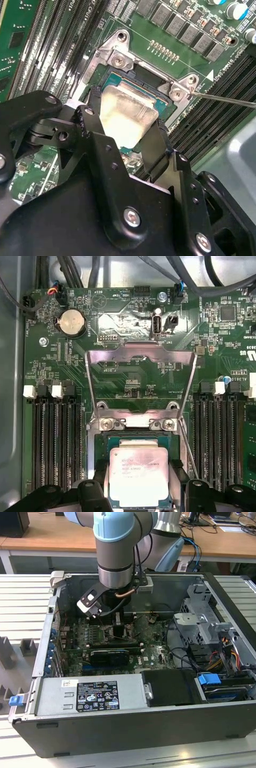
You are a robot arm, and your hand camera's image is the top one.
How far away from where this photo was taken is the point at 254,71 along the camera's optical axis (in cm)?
14.4

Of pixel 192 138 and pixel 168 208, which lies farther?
pixel 192 138

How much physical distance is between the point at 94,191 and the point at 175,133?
0.369ft

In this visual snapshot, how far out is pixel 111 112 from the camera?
5.65 inches

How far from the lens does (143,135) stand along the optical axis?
15.7 centimetres

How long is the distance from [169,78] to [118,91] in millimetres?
35

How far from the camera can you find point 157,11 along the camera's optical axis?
0.119m

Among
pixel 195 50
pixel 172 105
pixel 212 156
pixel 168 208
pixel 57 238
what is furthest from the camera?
pixel 212 156

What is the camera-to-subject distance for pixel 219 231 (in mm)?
97

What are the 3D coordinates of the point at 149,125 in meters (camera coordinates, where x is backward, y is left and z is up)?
(-0.152, -0.015, 0.002)

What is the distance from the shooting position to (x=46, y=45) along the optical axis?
0.412ft

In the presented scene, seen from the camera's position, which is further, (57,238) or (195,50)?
(195,50)

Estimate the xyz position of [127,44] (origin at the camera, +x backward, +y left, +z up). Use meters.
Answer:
(-0.130, 0.000, 0.051)

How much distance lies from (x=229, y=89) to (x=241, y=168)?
6.0 cm

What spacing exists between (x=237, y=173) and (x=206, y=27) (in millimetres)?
107

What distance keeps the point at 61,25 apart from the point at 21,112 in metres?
0.066

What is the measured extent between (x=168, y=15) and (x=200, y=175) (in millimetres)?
92

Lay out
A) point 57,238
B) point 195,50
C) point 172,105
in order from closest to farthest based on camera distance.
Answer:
point 57,238 → point 195,50 → point 172,105

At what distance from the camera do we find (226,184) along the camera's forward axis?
0.168 m

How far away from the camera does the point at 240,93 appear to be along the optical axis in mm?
154

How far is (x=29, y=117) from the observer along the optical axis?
3.29 inches

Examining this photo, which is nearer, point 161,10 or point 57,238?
point 57,238

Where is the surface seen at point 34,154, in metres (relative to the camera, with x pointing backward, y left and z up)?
(-0.177, 0.081, -0.023)
